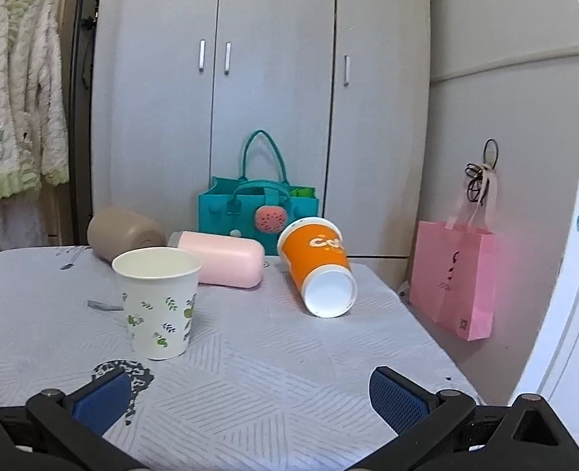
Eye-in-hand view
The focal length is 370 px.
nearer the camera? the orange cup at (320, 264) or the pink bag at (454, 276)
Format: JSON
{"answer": "orange cup"}
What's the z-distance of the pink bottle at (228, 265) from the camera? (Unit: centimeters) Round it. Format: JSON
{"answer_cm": 43}
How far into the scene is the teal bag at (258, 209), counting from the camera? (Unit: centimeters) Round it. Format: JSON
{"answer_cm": 88}
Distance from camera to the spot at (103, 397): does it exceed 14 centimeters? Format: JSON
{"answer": false}
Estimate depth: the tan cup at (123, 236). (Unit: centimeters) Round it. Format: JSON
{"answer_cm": 43}
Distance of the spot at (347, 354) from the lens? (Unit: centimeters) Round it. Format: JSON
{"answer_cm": 33}
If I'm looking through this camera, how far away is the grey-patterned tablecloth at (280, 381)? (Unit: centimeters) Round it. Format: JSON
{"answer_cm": 28}
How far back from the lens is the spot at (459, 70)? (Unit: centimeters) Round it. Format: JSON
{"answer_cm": 101}
